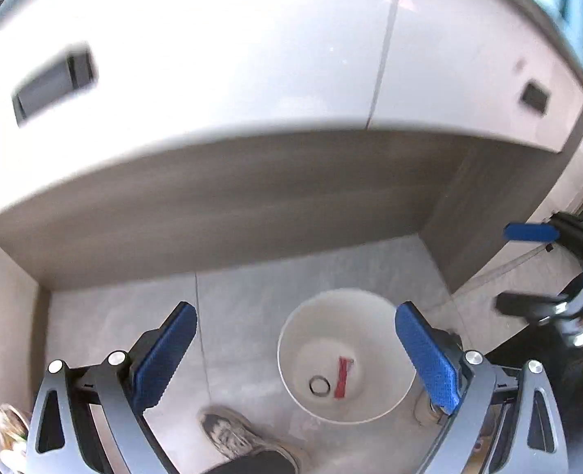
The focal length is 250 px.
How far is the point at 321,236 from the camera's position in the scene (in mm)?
728

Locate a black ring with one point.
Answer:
[320,385]

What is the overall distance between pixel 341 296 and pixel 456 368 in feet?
1.265

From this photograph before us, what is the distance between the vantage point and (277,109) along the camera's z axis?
0.464 ft

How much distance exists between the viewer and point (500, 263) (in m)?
0.647

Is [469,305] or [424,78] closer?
[424,78]

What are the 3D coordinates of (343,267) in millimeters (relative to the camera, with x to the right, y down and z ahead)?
(164, 95, 780)

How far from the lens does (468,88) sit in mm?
143

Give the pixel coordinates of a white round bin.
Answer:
(301, 325)

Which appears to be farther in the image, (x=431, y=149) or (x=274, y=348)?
(x=274, y=348)

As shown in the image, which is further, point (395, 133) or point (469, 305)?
point (469, 305)

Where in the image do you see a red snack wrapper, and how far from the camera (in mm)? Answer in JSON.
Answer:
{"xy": [342, 383], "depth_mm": 548}

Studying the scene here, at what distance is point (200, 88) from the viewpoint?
11.7 centimetres

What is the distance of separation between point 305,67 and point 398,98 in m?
0.073

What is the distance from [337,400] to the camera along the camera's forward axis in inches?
20.52

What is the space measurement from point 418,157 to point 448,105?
430 mm

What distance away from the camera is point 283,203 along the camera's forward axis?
577mm

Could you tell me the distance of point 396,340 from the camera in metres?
0.429

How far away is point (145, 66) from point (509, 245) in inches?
31.53

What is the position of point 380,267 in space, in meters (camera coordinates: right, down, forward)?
(0.290, 0.100, 0.782)
